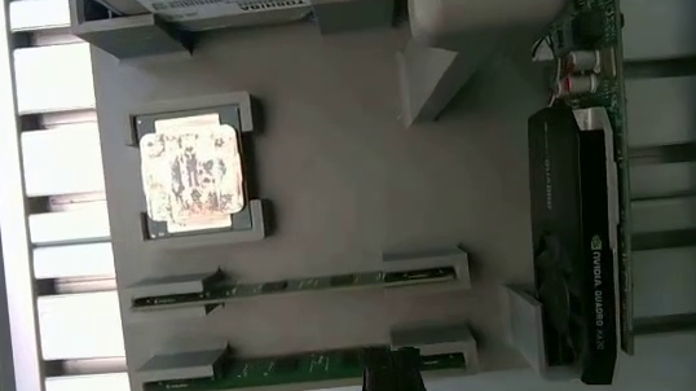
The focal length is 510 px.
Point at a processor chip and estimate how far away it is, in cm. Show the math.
Location: (190, 158)
Edges: (185, 116), (198, 230)
Size in the image = √((198 - 185)² + (230 - 116)²) = 115 px
Real size ≈ 4.9 cm
Depth = focal length · real size / size in the image = 510 · 4.9 / 115 = 21.7 cm
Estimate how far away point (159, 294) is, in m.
0.212
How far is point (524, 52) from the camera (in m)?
0.227
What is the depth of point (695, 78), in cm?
23.4
